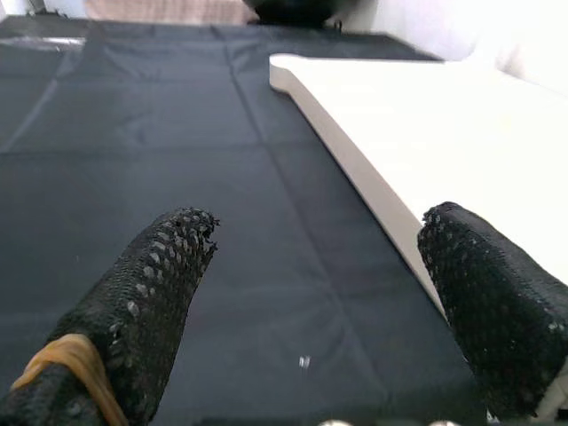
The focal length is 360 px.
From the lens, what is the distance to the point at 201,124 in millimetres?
381

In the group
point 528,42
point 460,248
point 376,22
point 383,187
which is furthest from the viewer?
point 376,22

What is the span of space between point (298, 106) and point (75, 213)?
0.912 feet

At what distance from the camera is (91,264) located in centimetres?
21.7

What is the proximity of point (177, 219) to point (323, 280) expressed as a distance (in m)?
0.151

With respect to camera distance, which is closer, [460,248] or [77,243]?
[460,248]

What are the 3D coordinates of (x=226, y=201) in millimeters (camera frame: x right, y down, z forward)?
(-45, -8, 281)

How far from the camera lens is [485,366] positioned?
0.071 m

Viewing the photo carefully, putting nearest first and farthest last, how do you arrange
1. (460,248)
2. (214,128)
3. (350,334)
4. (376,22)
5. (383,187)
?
(460,248) → (350,334) → (383,187) → (214,128) → (376,22)

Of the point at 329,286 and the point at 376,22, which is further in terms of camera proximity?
the point at 376,22

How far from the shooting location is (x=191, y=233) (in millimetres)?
88

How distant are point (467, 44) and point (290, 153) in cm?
53.6

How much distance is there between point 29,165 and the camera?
29.3 centimetres

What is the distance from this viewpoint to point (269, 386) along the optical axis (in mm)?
166

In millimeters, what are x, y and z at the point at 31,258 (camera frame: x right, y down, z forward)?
(-152, 29, 216)

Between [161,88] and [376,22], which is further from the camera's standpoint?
[376,22]

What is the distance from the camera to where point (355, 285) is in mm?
224

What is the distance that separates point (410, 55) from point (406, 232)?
59.6 centimetres

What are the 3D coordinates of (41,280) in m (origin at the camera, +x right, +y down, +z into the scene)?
(-0.138, 0.040, 0.204)

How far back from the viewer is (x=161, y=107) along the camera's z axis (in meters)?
0.404

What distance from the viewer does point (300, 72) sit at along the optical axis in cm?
45.4

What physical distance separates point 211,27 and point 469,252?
79.1cm

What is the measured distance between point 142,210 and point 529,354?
249 millimetres
